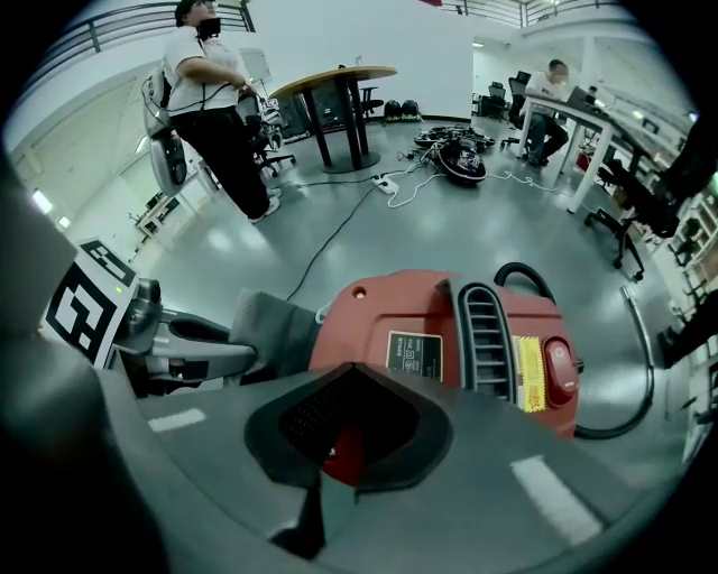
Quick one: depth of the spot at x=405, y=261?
26.0 in

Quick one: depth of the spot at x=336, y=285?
26.0 in

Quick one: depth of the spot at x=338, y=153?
62.6 in

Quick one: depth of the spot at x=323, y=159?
54.3 in

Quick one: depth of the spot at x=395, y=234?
29.5 in

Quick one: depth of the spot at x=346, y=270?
27.1 in

